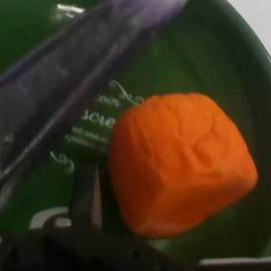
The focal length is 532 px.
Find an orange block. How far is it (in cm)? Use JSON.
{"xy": [181, 163], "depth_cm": 22.0}
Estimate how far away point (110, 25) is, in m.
0.27
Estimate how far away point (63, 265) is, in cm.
11.9
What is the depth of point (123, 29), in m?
0.28
